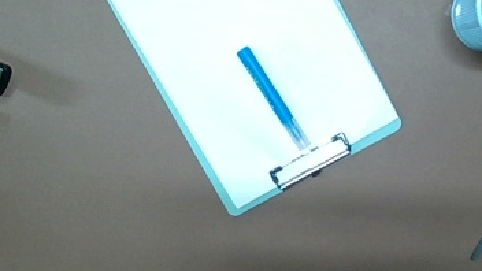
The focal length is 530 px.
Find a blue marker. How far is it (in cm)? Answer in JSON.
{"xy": [247, 55], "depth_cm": 57.1}
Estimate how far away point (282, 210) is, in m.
0.612
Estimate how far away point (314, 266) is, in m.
0.621
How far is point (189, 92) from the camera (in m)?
0.594
